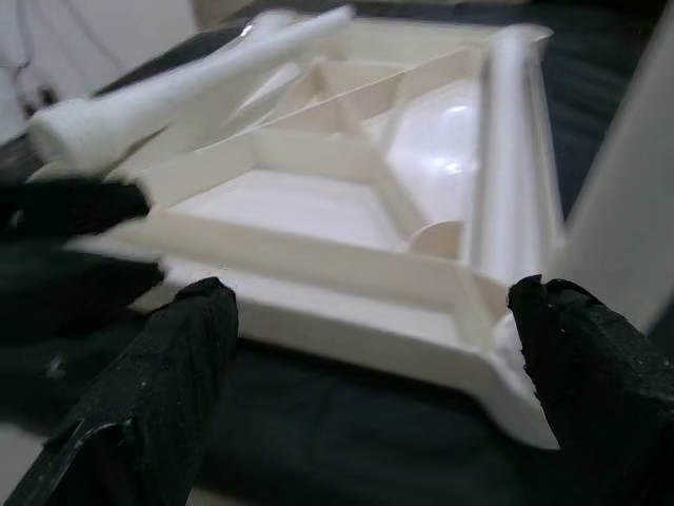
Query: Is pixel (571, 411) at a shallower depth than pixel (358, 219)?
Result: yes
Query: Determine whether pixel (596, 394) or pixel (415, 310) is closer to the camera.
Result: pixel (596, 394)
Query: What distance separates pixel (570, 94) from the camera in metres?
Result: 0.447 meters
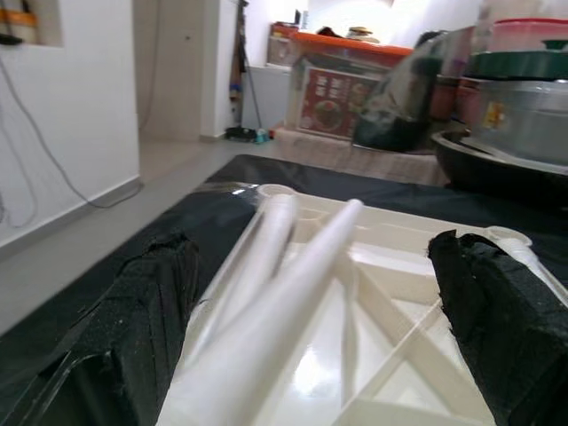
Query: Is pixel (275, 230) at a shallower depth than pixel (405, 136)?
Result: yes
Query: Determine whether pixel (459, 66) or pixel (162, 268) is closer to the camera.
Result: pixel (162, 268)
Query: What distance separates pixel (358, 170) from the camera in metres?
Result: 1.084 meters
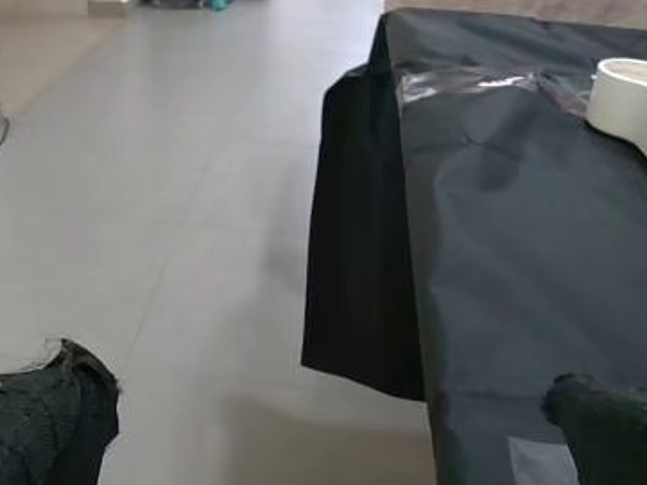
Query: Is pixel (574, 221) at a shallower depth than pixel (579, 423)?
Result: no
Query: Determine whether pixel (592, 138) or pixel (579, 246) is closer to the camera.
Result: pixel (579, 246)
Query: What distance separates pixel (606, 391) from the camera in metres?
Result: 0.094 meters
